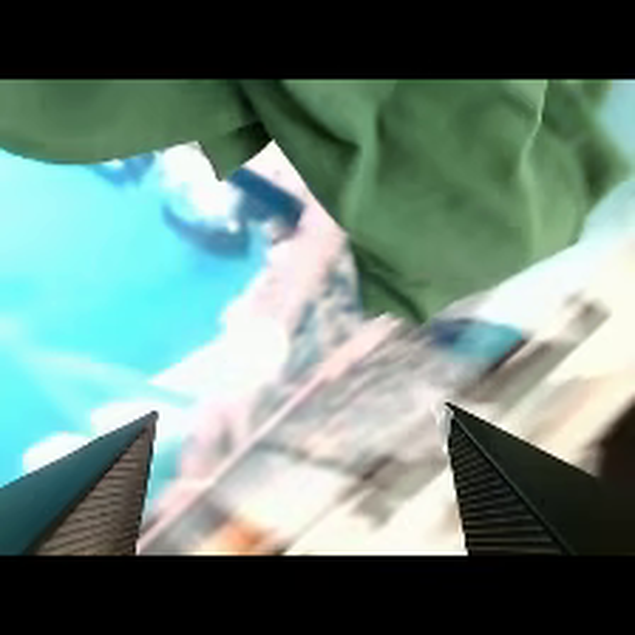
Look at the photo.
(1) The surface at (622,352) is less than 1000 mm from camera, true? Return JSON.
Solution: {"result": true}
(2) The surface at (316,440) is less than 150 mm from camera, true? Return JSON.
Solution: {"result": false}
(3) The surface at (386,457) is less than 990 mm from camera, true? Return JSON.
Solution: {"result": true}
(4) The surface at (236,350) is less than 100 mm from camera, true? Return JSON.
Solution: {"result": false}
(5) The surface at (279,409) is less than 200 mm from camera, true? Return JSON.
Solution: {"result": false}
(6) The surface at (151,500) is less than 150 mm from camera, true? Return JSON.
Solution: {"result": false}
